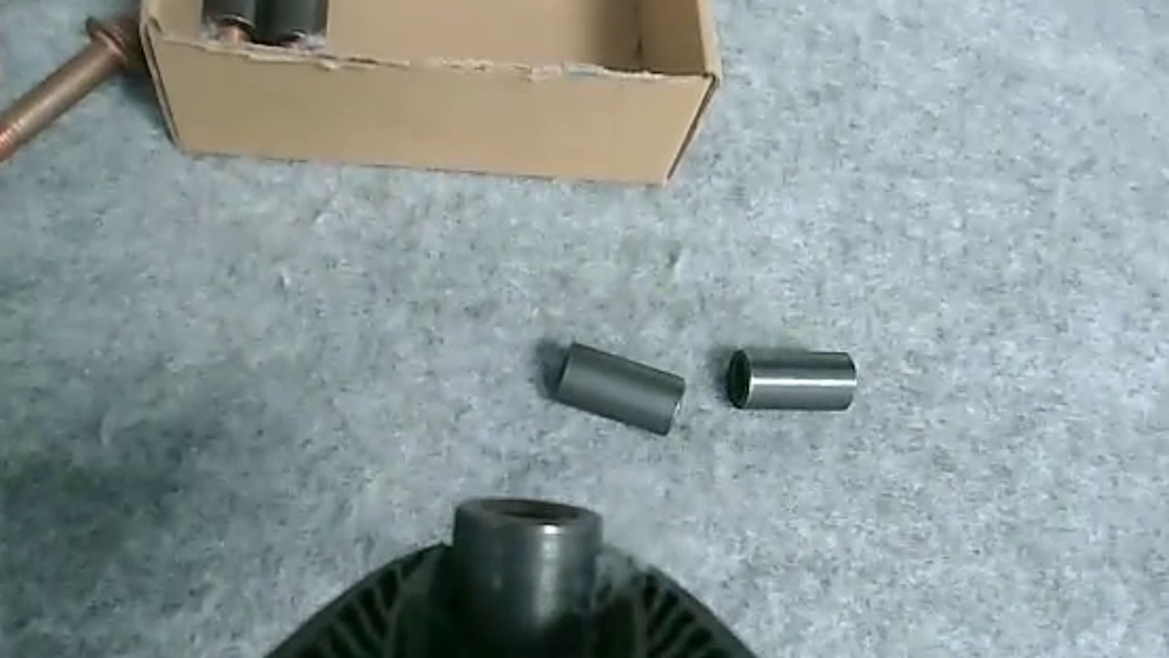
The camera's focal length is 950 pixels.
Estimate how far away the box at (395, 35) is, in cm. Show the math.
Actual size: about 15.2 cm
Endpoints: (142, 35), (716, 35)
Size in pixels = 716 - 142 = 574 px
Depth = focal length * actual size / size in pixels = 950 * 15.2 / 574 = 25.2 cm
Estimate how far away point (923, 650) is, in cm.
26.8
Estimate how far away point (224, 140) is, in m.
0.276
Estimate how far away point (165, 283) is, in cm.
26.3
